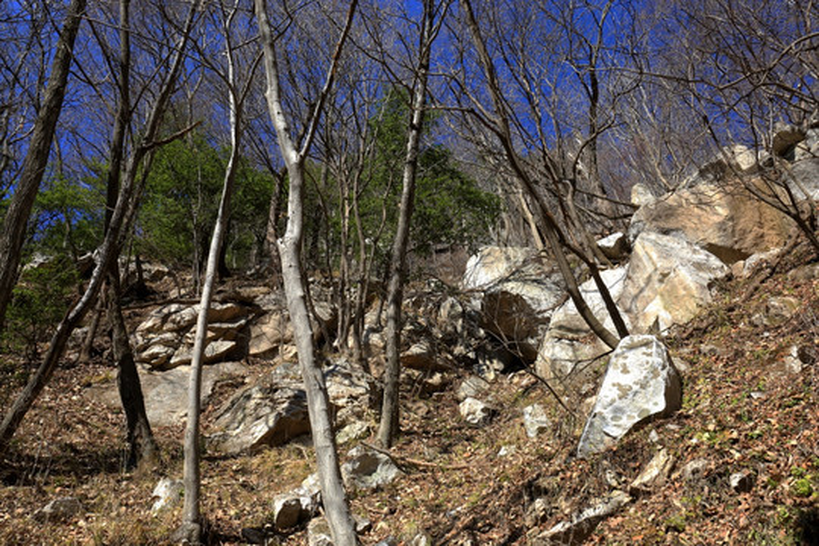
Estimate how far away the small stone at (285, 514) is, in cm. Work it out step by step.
Edge pixels: (286, 495), (286, 530)
Physical size ≈ 34.1 cm
Size in the image = 530 − 495 = 35 px
Focal length ≈ 550 px
Distance from the camera = focal length × physical size / size in the image = 550 × 34.1 / 35 = 535.9 cm
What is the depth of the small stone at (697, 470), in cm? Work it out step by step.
Edge pixels: (680, 472), (710, 464)
Physical size ≈ 20.4 cm
Size in the image = √((710 − 680)² + (472 − 464)²) = 31 px
Distance from the camera = focal length × physical size / size in the image = 550 × 20.4 / 31 = 361.9 cm
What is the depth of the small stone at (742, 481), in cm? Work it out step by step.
Edge pixels: (728, 481), (753, 481)
Physical size ≈ 15.6 cm
Size in the image = 753 − 728 = 25 px
Distance from the camera = focal length × physical size / size in the image = 550 × 15.6 / 25 = 343.2 cm
